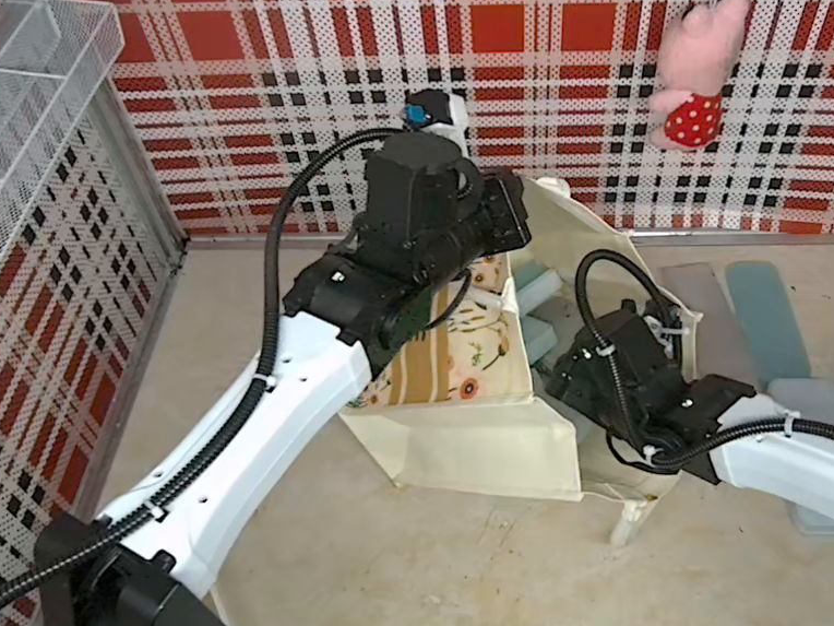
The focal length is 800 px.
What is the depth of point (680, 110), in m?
0.997
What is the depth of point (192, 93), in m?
1.078
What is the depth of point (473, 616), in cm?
86.8
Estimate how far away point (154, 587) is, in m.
0.424
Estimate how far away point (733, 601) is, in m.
0.896
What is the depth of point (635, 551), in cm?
91.2
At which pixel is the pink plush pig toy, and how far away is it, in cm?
(700, 48), 93.6 cm
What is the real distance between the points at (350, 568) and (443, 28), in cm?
66.9
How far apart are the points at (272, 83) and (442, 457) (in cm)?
55.4
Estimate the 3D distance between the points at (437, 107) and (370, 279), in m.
0.176
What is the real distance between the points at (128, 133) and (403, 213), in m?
0.733
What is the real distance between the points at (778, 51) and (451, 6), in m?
0.429
